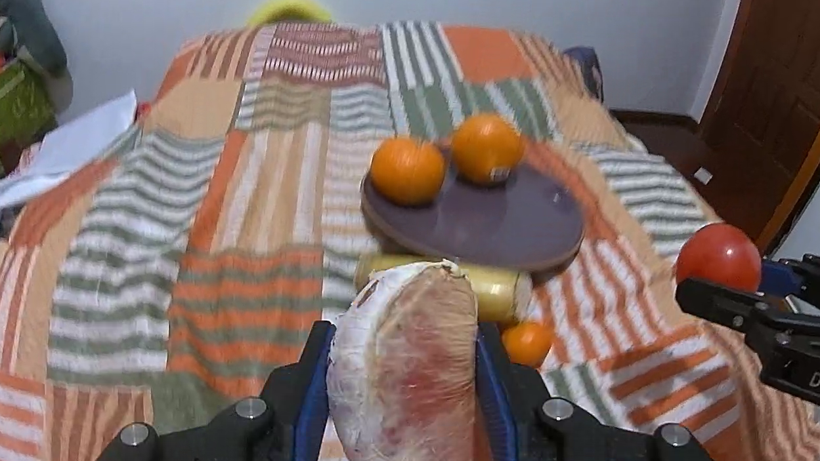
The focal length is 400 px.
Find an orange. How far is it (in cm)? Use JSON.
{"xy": [488, 145], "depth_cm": 35.5}
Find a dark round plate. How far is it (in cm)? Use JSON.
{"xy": [528, 223], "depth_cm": 34.1}
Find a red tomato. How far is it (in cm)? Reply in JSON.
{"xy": [721, 255], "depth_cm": 14.6}
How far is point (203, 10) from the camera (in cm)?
108.0
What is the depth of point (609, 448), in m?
0.063
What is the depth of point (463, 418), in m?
0.101
